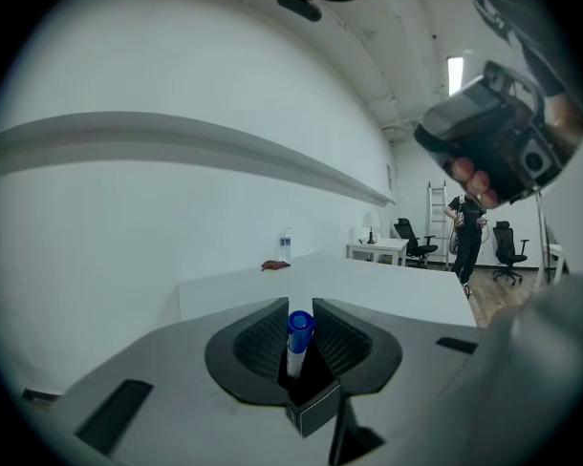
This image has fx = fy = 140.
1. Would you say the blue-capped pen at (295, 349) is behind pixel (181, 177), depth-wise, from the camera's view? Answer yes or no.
no
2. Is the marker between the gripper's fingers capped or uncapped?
The marker is capped.
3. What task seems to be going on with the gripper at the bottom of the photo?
The gripper seems to be picking up or placing a marker at a small black box.
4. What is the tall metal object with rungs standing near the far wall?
It is a ladder.
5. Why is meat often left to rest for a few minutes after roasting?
Resting helps the meat keep its juices when it is cut.
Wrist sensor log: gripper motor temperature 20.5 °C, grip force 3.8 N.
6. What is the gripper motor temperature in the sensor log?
The gripper motor temperature is 20.5 °C.
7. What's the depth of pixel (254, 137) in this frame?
approx. 22.4in
